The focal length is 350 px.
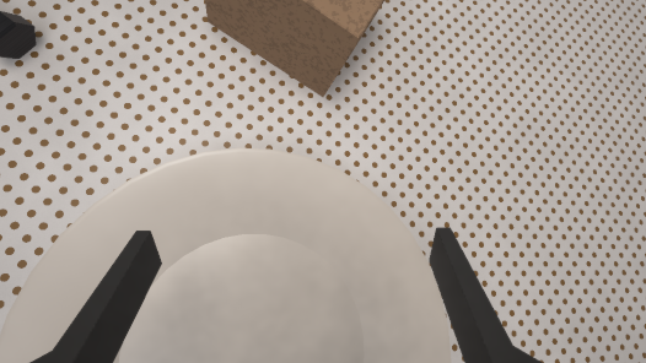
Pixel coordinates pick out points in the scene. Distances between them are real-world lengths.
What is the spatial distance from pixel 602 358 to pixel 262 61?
0.360 m

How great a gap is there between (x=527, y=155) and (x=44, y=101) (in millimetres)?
369

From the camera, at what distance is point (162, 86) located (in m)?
0.246

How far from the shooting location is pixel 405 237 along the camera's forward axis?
0.248 meters

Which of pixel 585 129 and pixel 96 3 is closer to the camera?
pixel 96 3

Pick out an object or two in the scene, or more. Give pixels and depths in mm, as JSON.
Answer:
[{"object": "box", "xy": [299, 3], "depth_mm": 193}, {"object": "plate", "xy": [247, 282], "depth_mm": 233}]

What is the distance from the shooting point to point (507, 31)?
0.330 meters

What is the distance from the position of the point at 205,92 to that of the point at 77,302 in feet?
0.496

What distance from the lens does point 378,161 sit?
0.275 metres

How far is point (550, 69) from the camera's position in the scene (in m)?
0.335

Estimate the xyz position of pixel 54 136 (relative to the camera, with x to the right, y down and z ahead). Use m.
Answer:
(-0.171, -0.029, 0.224)

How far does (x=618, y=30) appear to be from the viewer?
36.7 cm

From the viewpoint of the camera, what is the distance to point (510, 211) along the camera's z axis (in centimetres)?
29.6

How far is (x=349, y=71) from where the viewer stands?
11.13 inches

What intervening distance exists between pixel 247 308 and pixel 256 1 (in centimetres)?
19.2

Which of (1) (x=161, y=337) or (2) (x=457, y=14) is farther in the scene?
(2) (x=457, y=14)

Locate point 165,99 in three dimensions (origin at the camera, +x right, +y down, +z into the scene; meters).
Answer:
(-0.110, -0.057, 0.245)

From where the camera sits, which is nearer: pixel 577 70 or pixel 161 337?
pixel 161 337
